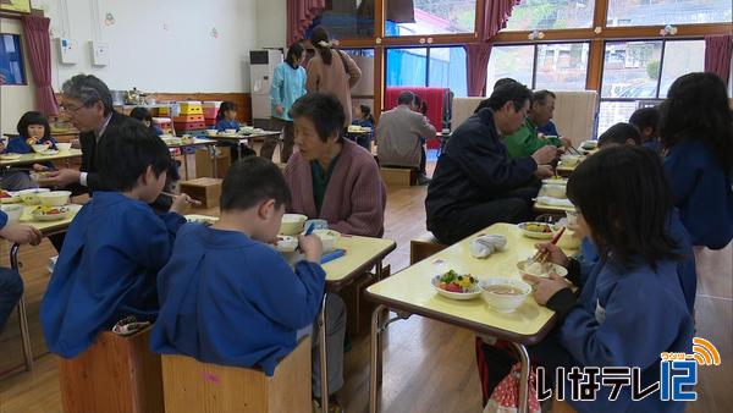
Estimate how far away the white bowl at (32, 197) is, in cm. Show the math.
Opposite edges: (14, 195), (48, 191)
Actual span ≈ 17.1 cm
Apparent span = √((48 - 14)² + (195 - 191)²) = 34 px
Focal length ≈ 510 px
Distance from the camera = focal length × actual span / apparent span = 510 × 17.1 / 34 = 256.5 cm
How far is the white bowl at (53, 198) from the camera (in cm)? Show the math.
Opposite edges: (37, 198), (70, 198)
Actual span ≈ 16.0 cm
Apparent span = 70 - 37 = 33 px
Distance from the camera = focal length × actual span / apparent span = 510 × 16.0 / 33 = 247.3 cm
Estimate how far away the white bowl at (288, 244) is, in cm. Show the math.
Opposite edges: (275, 243), (298, 243)
Actual span ≈ 7.6 cm
Apparent span = 298 - 275 = 23 px
Distance from the camera = focal length × actual span / apparent span = 510 × 7.6 / 23 = 168.5 cm
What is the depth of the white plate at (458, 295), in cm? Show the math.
Opposite edges: (430, 286), (480, 293)
Actual span ≈ 13.8 cm
Apparent span = √((480 - 430)² + (293 - 286)²) = 50 px
Distance from the camera = focal length × actual span / apparent span = 510 × 13.8 / 50 = 140.8 cm
